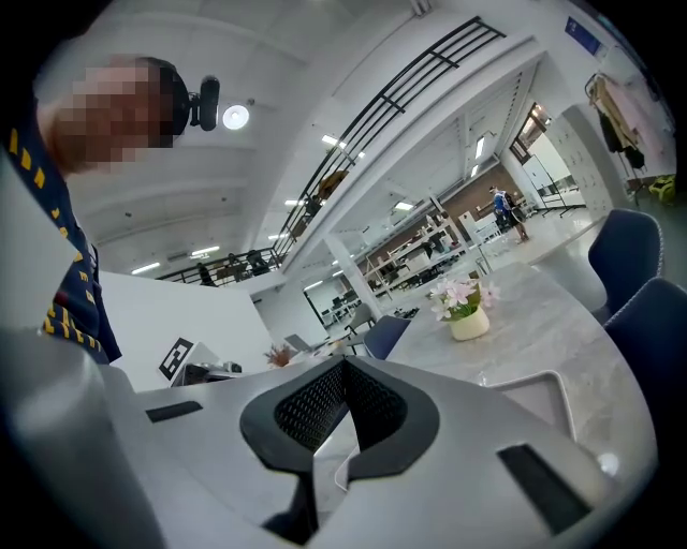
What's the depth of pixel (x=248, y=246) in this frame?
about 657 cm
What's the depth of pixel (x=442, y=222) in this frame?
about 216 cm
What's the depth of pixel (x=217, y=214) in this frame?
about 500 cm
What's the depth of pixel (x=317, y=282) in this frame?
about 643 cm
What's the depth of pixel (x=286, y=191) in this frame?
about 492 cm
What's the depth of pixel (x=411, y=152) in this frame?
about 212 cm
